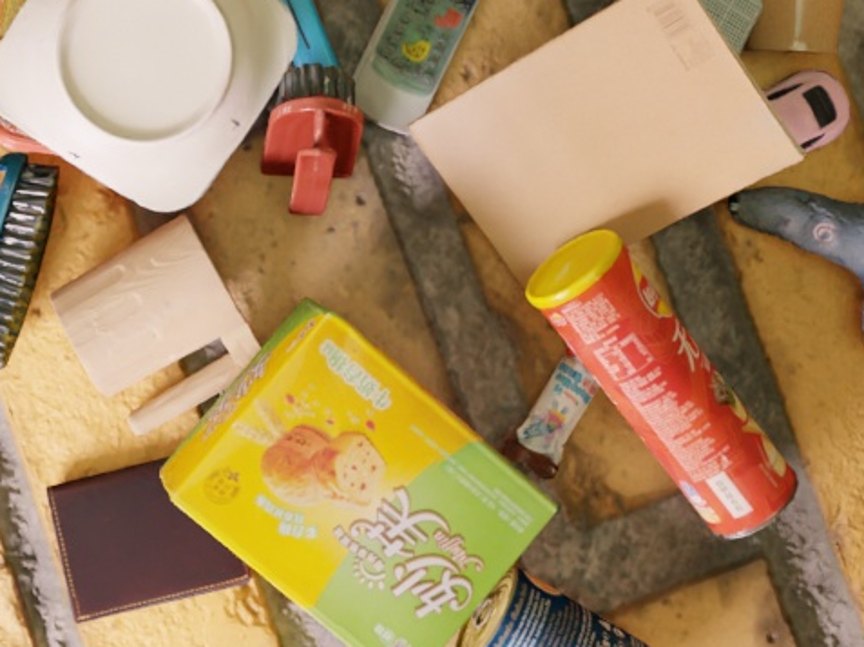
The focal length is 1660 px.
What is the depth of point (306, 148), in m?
1.039
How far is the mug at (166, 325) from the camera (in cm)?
109.6
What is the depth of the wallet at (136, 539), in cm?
110.8
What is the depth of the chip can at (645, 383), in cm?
109.6
